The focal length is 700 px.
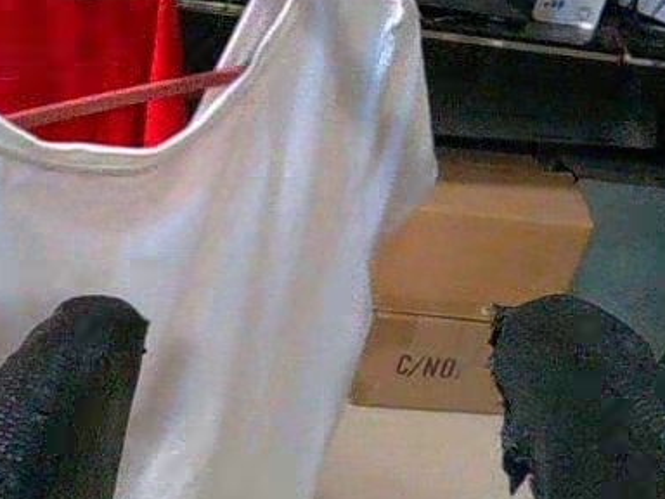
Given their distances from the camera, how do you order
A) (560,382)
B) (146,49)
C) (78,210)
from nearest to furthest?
(560,382) < (78,210) < (146,49)

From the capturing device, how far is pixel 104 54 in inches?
14.71

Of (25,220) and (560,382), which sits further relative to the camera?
(25,220)

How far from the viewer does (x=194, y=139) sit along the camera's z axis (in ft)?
0.874

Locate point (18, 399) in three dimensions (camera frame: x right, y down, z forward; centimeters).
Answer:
(-3.1, 1.5, 6.8)

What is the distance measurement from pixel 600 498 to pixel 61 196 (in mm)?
248

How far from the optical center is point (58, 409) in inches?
2.71

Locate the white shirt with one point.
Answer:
(236, 243)

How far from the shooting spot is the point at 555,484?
85mm

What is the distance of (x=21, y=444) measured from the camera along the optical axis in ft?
0.208

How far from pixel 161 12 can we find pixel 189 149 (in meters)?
0.150

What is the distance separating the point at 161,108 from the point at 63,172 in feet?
0.451

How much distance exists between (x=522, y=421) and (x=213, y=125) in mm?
204

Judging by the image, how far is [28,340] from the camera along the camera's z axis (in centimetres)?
8.6

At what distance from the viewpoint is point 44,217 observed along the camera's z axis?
0.263 meters

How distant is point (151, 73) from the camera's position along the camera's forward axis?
38.9cm

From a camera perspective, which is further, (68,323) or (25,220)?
(25,220)

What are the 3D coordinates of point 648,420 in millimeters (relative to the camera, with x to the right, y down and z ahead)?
(31, 17, 72)
